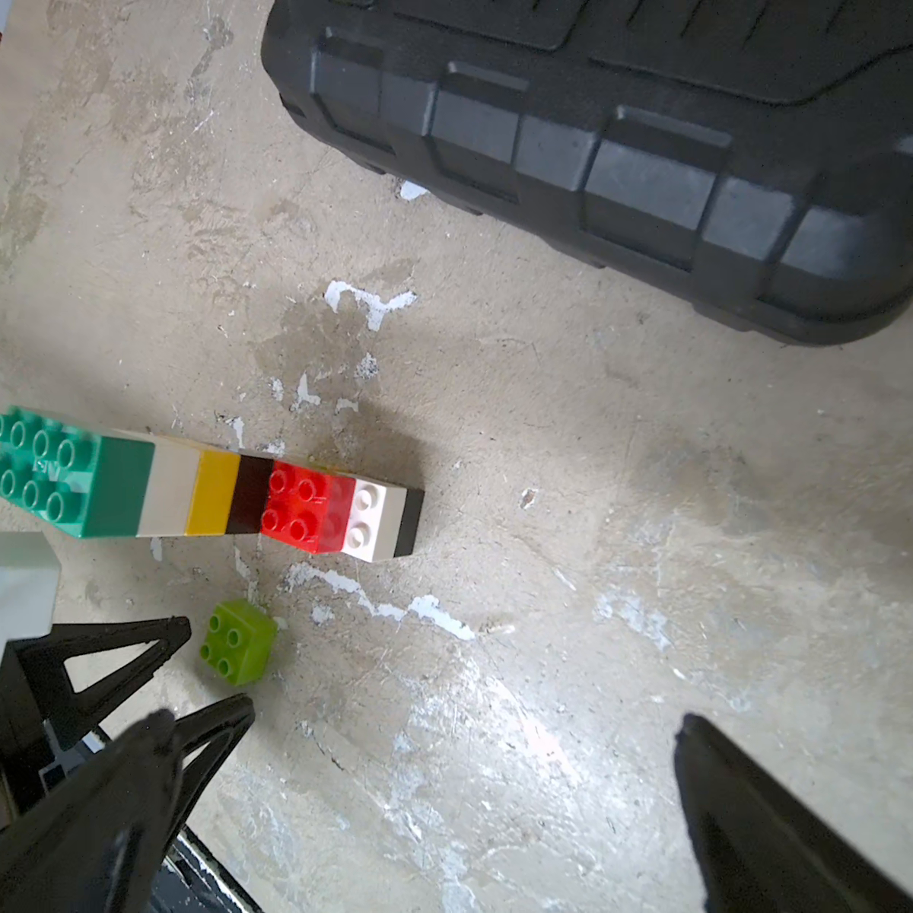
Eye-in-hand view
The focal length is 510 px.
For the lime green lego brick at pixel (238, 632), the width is 4 cm.
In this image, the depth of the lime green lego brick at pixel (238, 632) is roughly 28 cm.
